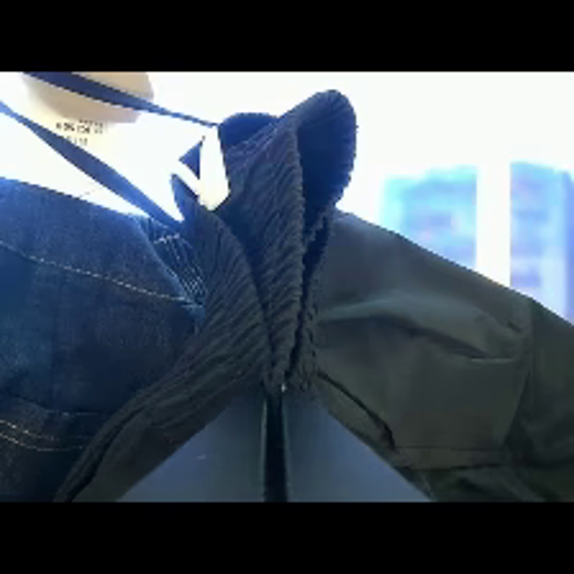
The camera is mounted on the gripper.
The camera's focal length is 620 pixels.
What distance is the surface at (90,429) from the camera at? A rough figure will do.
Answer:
12 in.
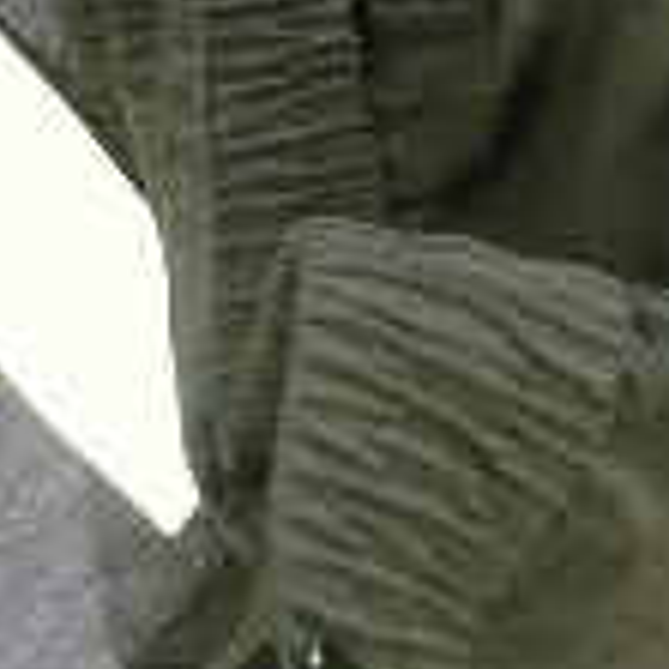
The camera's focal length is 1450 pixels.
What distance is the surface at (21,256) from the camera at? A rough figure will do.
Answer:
11 in.
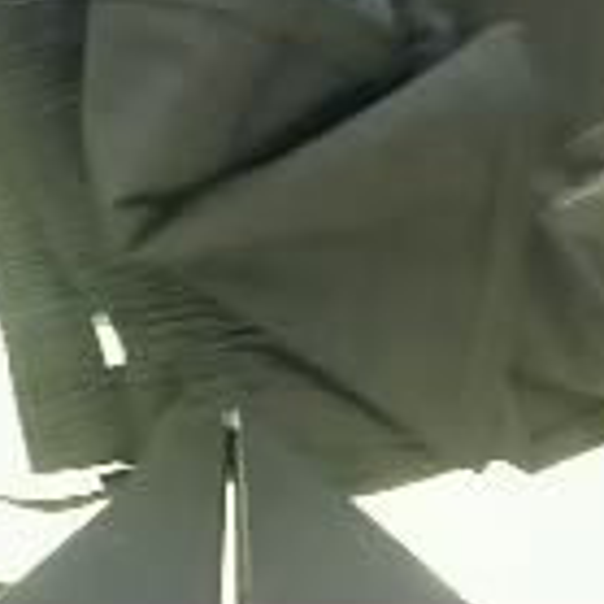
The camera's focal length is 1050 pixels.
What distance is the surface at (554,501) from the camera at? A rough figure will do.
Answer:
16 in.
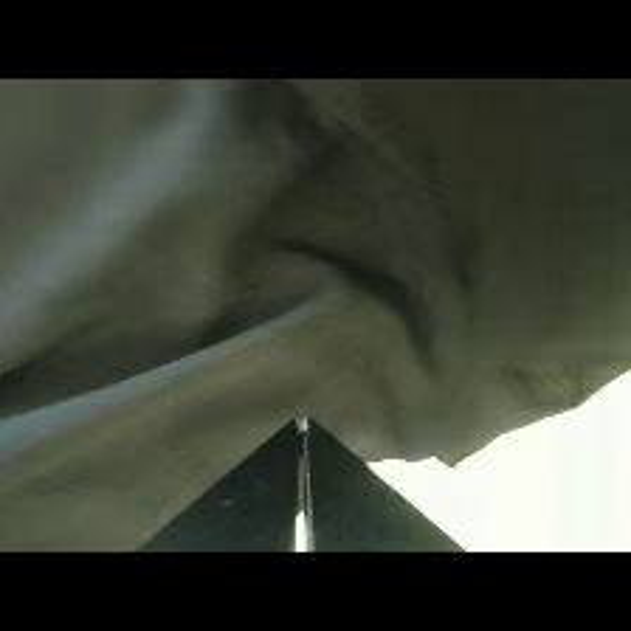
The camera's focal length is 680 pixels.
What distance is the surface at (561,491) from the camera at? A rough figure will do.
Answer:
11 in.
